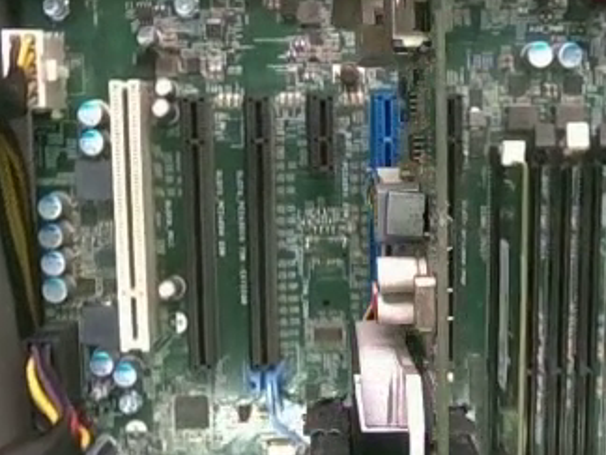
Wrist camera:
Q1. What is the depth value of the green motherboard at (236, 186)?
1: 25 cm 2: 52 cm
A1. 1

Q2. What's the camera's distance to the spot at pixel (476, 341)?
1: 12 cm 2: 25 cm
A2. 2

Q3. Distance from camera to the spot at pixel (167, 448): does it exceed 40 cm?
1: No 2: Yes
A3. 1

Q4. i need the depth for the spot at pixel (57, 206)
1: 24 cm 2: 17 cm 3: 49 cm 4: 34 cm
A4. 1

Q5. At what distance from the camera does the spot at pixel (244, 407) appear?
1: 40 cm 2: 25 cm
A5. 2

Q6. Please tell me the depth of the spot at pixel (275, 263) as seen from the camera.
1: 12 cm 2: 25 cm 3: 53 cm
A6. 2

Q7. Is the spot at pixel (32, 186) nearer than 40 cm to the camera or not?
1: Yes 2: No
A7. 1

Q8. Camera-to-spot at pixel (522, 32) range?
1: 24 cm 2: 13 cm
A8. 1

